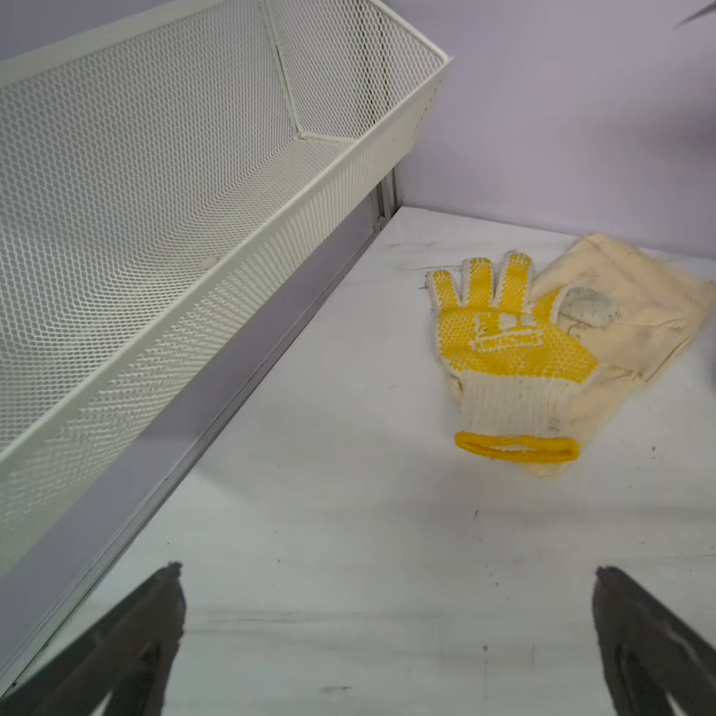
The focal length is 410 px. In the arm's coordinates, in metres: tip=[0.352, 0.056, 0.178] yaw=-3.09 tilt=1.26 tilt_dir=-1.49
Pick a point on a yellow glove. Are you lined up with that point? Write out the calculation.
Yellow glove: pixel (507, 354)
Going straight down, the gripper lands at: (424, 702)
Offset right in the image ≈ 0.074 m
Offset up in the image ≈ 0.187 m
Image right, in the arm's axes = (cos(yaw), sin(yaw)) = (cos(-3.09), sin(-3.09)) = (-0.999, -0.052)
Image up, in the arm's axes = (-sin(yaw), cos(yaw)) = (0.052, -0.999)
Move = offset right × image right + offset up × image up = 0.074 × (-0.999, -0.052) + 0.187 × (0.052, -0.999) = (-0.064, -0.191) m
Goal = tip + move = (0.352, 0.056) + (-0.064, -0.191) = (0.288, -0.135) m
Length of the move = √((-0.064)² + (-0.191)²) = 0.201 m
Lined up (within 0.02 m)? 0.201 ≥ 0.02, so no
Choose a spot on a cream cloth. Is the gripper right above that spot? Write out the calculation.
Cream cloth: pixel (640, 302)
Going straight down, the gripper lands at: (424, 702)
Offset right in the image ≈ 0.200 m
Offset up in the image ≈ 0.247 m
Image right, in the arm's axes = (cos(yaw), sin(yaw)) = (cos(-3.09), sin(-3.09)) = (-0.999, -0.052)
Image up, in the arm's axes = (-sin(yaw), cos(yaw)) = (0.052, -0.999)
Move = offset right × image right + offset up × image up = 0.200 × (-0.999, -0.052) + 0.247 × (0.052, -0.999) = (-0.187, -0.257) m
Goal = tip + move = (0.352, 0.056) + (-0.187, -0.257) = (0.165, -0.201) m
Length of the move = √((-0.187)² + (-0.257)²) = 0.318 m
Lined up (within 0.02 m)? 0.318 ≥ 0.02, so no
